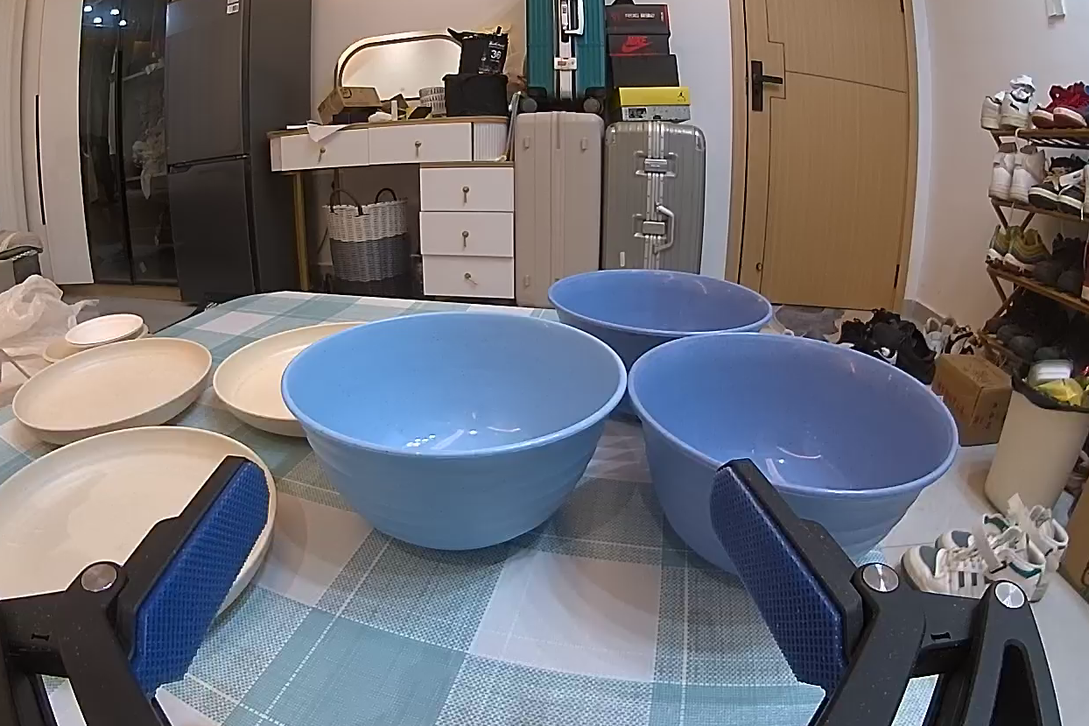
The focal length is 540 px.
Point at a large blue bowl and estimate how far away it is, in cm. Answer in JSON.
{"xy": [452, 428], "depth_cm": 36.7}
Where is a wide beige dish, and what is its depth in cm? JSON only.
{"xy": [145, 381], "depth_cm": 46.6}
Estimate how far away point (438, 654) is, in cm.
20.4
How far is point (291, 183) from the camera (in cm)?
249.1
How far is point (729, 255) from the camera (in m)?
2.439
